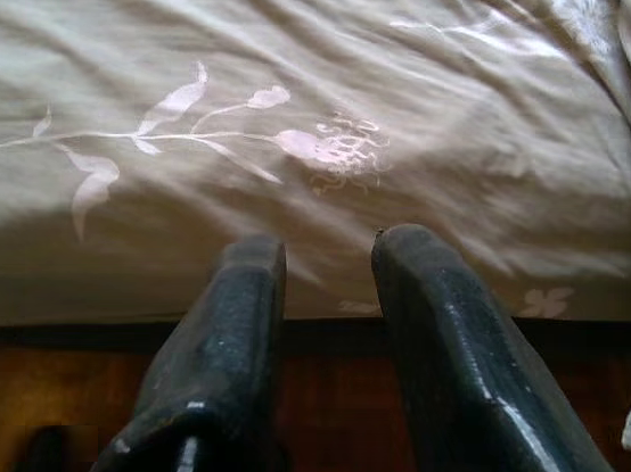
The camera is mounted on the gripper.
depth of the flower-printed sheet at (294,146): 28 cm
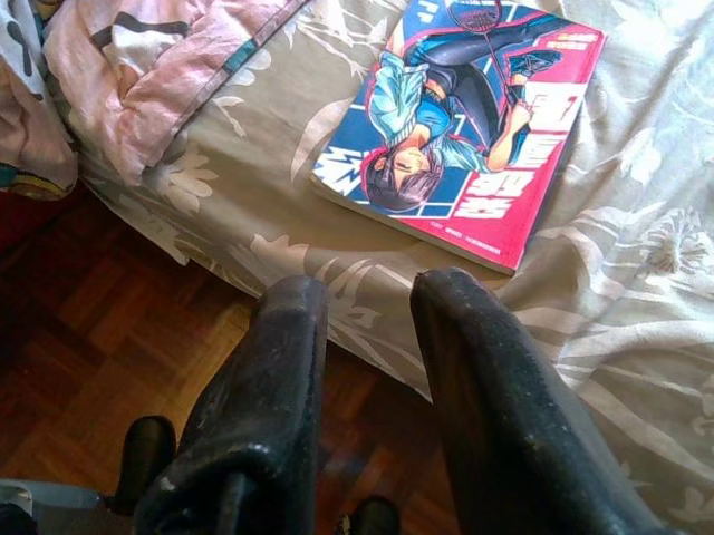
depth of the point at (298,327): 7 cm
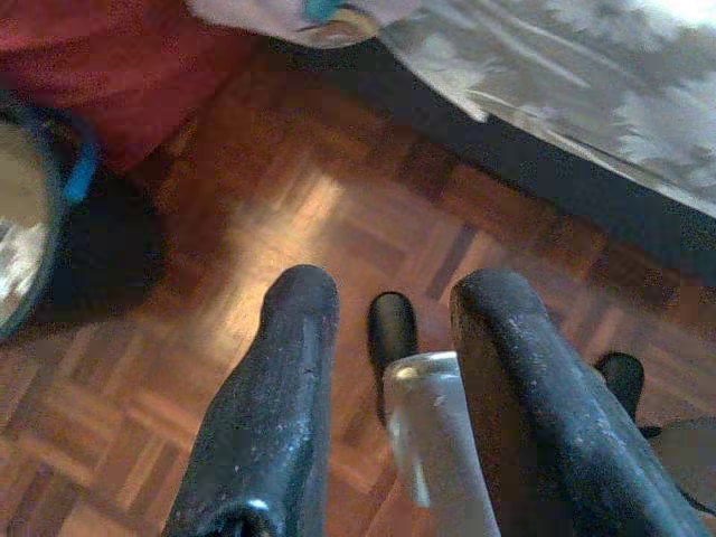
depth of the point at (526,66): 37 cm
